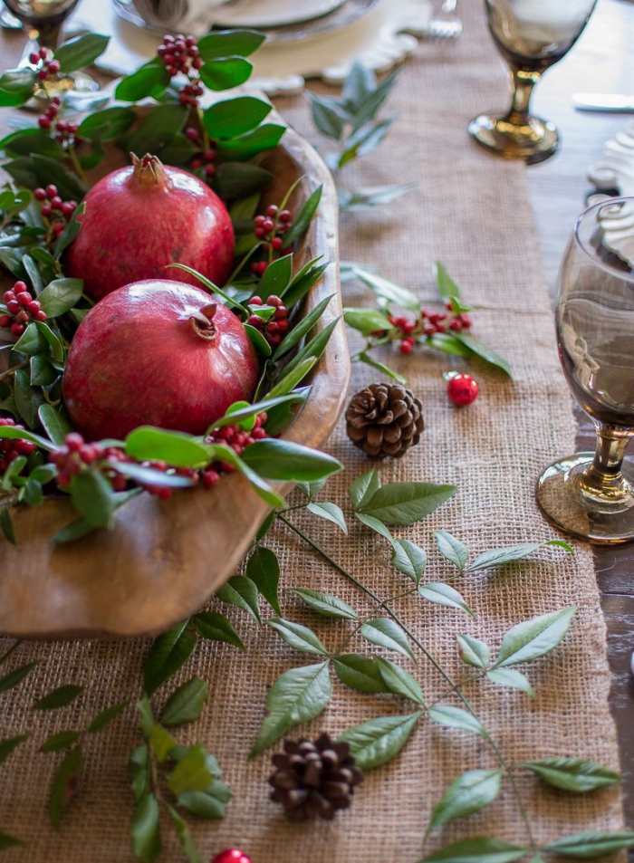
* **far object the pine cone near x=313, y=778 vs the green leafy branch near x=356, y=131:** The green leafy branch
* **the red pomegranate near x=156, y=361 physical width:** 3 inches
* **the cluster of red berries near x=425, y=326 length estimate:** 2 inches
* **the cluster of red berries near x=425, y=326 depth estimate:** 32 inches
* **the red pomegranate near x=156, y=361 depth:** 25 inches
